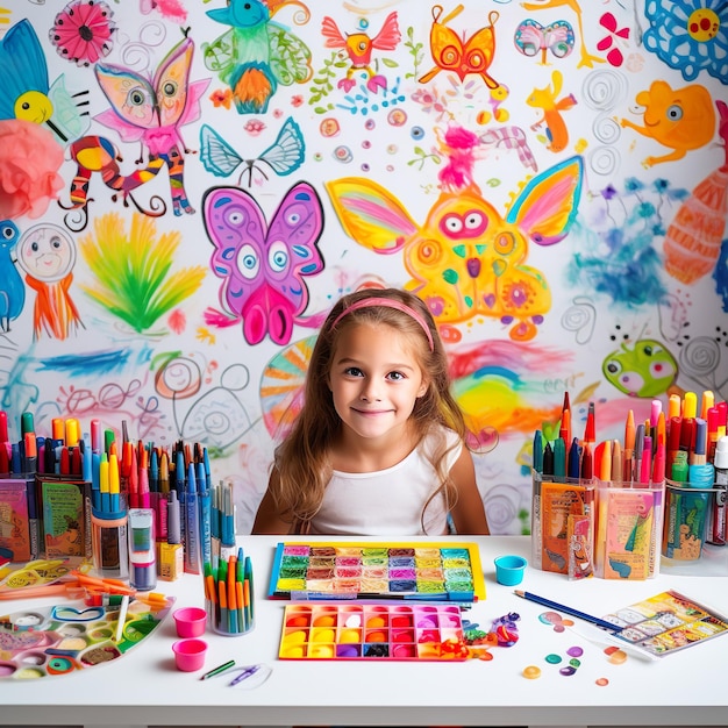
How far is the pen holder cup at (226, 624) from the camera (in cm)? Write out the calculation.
Edge pixels: (207, 617), (254, 624)
Physical size parallel to the image plane ≈ 6.3 cm
Size in pixels = √((254 − 207)² + (624 − 617)²) = 48 px
Focal length ≈ 900 px
Depth = focal length × physical size ÷ size in pixels = 900 × 6.3 ÷ 48 = 118.1 cm
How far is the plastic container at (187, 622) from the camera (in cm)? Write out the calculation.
Edge pixels: (172, 618), (207, 618)
Physical size parallel to the image plane ≈ 4.5 cm
Size in pixels = 207 − 172 = 35 px
Depth = focal length × physical size ÷ size in pixels = 900 × 4.5 ÷ 35 = 115.7 cm
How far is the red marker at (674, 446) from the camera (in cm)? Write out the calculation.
Edge pixels: (675, 417), (669, 477)
Physical size parallel to the image plane ≈ 9.3 cm
Size in pixels = √((675 − 669)² + (477 − 417)²) = 60 px
Depth = focal length × physical size ÷ size in pixels = 900 × 9.3 ÷ 60 = 139.5 cm
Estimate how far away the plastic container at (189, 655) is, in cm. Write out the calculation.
Edge pixels: (172, 649), (207, 649)
Physical size parallel to the image plane ≈ 4.3 cm
Size in pixels = 207 − 172 = 35 px
Depth = focal length × physical size ÷ size in pixels = 900 × 4.3 ÷ 35 = 110.6 cm
